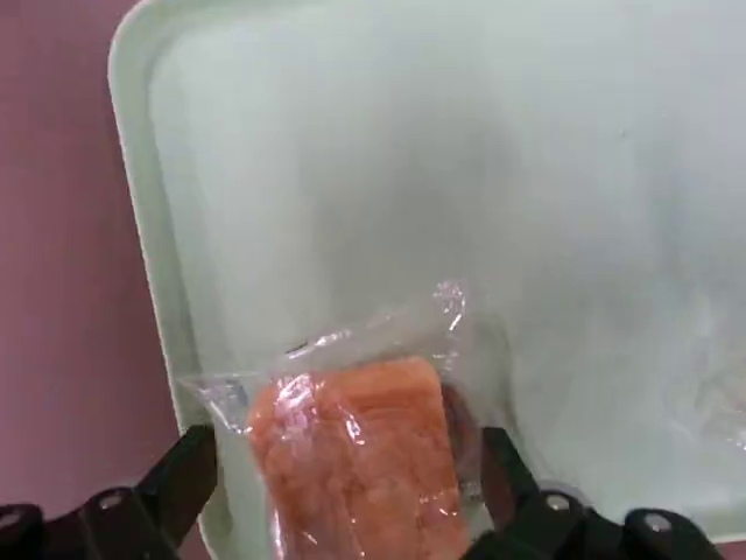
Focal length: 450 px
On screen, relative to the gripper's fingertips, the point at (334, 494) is lower.
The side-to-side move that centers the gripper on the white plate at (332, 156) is 11 mm to the left.
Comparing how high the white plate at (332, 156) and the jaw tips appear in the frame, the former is higher.
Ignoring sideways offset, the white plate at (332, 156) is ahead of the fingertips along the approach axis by 51 mm.
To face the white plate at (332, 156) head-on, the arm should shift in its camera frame up.
